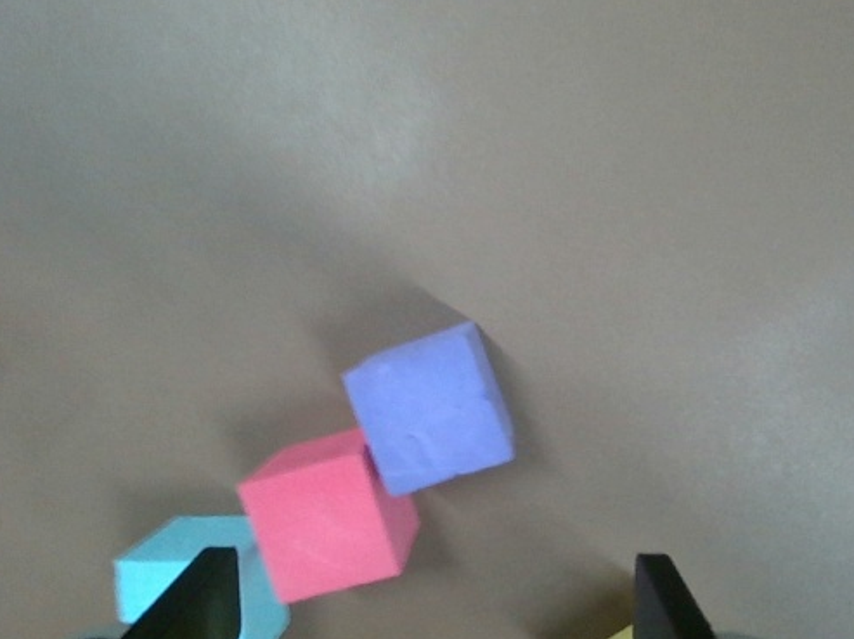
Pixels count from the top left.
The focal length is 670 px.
1. If I flick the light blue block seen at (160, 556) sideways toward whichever left-or-right border of the image is closest, does it go right or left?
left
2. Reading the scene right to left like a line of text, which comes first, the pink-red block seen at (333, 534) or the light blue block seen at (160, 556)?
the pink-red block
